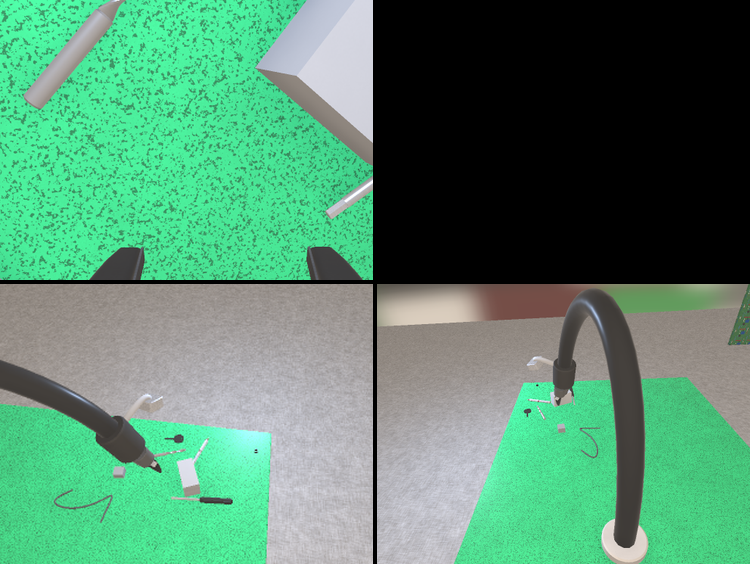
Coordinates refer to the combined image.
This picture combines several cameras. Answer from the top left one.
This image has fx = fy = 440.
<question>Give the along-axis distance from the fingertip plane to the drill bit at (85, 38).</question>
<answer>5.7 centimeters.</answer>
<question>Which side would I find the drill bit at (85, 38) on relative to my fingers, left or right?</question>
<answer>Left.</answer>
